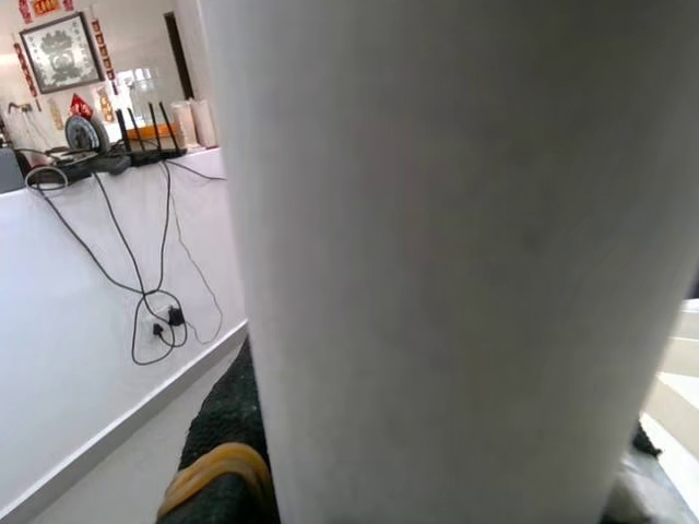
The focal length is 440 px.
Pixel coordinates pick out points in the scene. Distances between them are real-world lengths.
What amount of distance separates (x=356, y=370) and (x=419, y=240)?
0.02 metres

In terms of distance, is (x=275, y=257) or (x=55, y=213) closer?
(x=275, y=257)

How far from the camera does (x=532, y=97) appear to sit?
0.04 m

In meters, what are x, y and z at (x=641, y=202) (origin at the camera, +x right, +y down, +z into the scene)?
(0.031, -0.005, 0.047)

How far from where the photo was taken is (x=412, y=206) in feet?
0.16

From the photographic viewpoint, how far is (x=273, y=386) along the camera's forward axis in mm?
61

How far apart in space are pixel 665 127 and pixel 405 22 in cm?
2.9

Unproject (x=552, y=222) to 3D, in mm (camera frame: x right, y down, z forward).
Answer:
(23, -4, 49)

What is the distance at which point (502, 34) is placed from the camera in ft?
0.14

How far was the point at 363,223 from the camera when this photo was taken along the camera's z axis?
0.166 feet

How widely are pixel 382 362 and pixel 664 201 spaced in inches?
1.38

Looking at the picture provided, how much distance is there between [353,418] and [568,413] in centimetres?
2.6

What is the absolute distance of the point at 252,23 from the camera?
0.05 metres

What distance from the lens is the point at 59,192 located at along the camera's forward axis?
128.2 cm

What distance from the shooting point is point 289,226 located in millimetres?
53

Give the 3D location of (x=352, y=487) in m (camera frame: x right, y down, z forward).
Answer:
(0.000, 0.031, 0.058)

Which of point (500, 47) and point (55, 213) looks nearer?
point (500, 47)

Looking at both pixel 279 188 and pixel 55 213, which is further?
pixel 55 213

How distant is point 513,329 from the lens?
0.164ft
